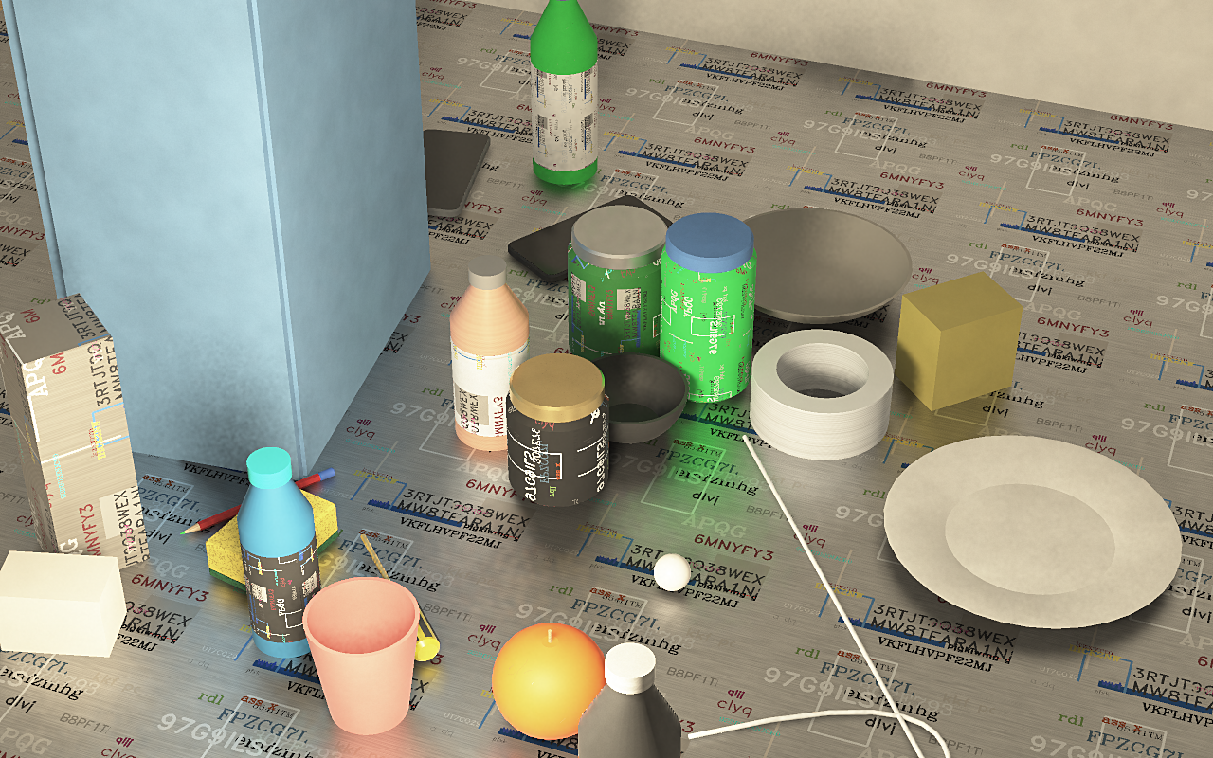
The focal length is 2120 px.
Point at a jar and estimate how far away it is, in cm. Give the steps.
Position in the image: (709, 303)
Opposite edges: (704, 402), (710, 213)
Size in pixels = √((710 − 704)² + (402 − 213)²) = 189 px
Actual size ≈ 15.9 cm
Depth = focal length × actual size / size in pixels = 2120 × 15.9 / 189 = 178.3 cm
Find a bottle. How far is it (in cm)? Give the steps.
Position in the image: (486, 352)
Opposite edges: (451, 352), (529, 352)
Size in pixels = 529 − 451 = 78 px
Actual size ≈ 6.2 cm
Depth = focal length × actual size / size in pixels = 2120 × 6.2 / 78 = 168.5 cm
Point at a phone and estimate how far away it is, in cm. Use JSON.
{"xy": [451, 169], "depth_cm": 206.2}
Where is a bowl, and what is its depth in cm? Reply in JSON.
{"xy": [825, 265], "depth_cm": 193.5}
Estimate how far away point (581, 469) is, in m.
1.644
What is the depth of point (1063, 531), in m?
1.640
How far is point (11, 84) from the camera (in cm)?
221.2
